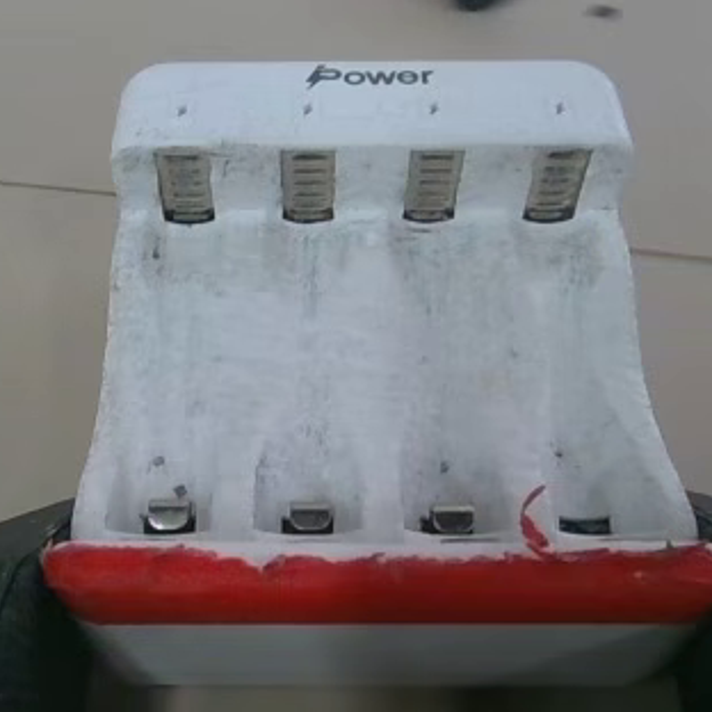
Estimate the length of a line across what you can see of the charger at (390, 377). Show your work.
True size ≈ 6.6 cm
Edges: (388, 63), (393, 682)
Size in the image = √((393 - 388)² + (682 - 63)²) = 619 px
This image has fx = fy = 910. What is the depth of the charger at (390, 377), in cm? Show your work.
Distance = focal length × true size / size in the image = 910 × 6.6 / 619 = 9.7 cm
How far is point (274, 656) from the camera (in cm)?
8.3
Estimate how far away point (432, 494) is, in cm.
8.6
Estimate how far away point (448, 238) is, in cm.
9.7
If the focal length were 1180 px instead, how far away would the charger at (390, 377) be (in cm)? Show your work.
Distance = focal length × true size / size in the image = 1180 × 6.6 / 619 = 12.6 cm
